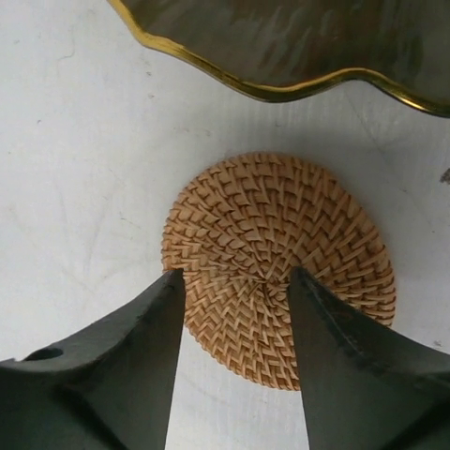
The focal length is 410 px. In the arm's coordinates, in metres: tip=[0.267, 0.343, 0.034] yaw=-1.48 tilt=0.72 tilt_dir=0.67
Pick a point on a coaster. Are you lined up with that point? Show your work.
Coaster: pixel (265, 217)
Where the gripper would land, going straight down: (251, 265)
Error right in the picture ≈ 0.006 m
Error up in the picture ≈ 0.020 m
Picture right, in the arm's axes = (cos(yaw), sin(yaw)) = (cos(-1.48), sin(-1.48)) = (0.091, -0.996)
Picture up, in the arm's axes = (-sin(yaw), cos(yaw)) = (0.996, 0.091)
Move = error right · picture right + error up · picture up = 0.006 · (0.091, -0.996) + 0.020 · (0.996, 0.091) = (0.020, -0.004) m
Target = tip + move = (0.267, 0.343) + (0.020, -0.004) = (0.287, 0.339) m
Distance to move = √(0.020² + (-0.004)²) = 0.02040 m
Lined up (within 0.02 m)? 0.02040 ≥ 0.02, so no
